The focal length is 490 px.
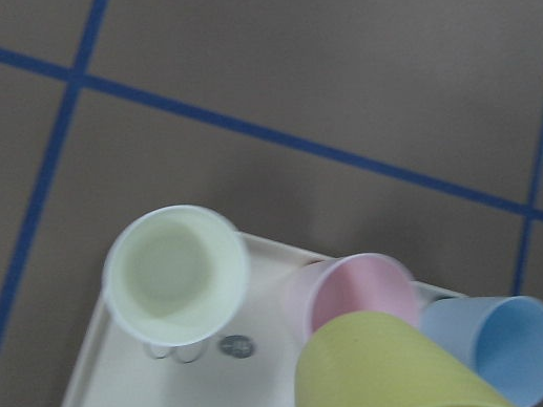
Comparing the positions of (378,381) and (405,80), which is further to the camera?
(405,80)

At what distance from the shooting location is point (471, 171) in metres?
0.430

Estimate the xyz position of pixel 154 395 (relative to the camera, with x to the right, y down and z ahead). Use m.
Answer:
(-0.081, 0.134, 0.338)

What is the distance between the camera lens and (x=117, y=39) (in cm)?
35.2

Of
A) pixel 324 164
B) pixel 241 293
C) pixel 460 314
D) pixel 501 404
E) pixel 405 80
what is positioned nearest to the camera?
pixel 501 404

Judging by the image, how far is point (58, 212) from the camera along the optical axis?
332 mm

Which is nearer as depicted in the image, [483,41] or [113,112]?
[113,112]

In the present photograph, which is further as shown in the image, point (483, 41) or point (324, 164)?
point (483, 41)

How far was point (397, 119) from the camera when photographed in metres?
0.413

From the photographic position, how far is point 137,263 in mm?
341

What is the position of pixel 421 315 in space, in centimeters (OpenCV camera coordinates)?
(12.4, 9.3, 40.4)

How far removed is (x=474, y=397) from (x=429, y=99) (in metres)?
0.320

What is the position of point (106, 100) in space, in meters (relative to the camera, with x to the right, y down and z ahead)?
(-0.117, -0.073, 0.347)

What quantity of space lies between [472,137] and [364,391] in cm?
33.4

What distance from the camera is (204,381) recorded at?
34.9 centimetres

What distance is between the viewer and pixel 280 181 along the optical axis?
380 millimetres

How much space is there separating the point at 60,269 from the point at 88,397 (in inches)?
3.48

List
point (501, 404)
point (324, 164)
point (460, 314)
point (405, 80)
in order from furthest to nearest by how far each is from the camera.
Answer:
point (405, 80) → point (324, 164) → point (460, 314) → point (501, 404)

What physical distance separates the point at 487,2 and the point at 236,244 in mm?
343

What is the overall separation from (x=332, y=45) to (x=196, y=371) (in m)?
0.275

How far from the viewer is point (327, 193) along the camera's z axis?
1.279 ft

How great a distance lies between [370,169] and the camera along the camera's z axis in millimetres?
402

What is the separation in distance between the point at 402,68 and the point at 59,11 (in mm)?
271
